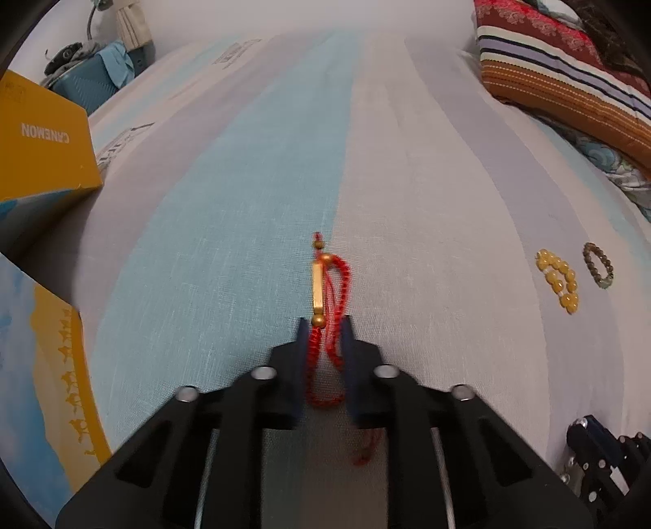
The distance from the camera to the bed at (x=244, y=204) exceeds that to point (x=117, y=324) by 53 millimetres.
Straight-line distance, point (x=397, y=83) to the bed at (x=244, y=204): 401 millimetres.
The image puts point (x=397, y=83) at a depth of 358 millimetres.
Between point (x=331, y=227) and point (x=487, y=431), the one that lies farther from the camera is point (x=331, y=227).
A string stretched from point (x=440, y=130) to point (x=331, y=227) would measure 226 millimetres.
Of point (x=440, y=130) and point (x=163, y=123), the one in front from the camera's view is point (x=440, y=130).
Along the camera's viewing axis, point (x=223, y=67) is 463 millimetres out.
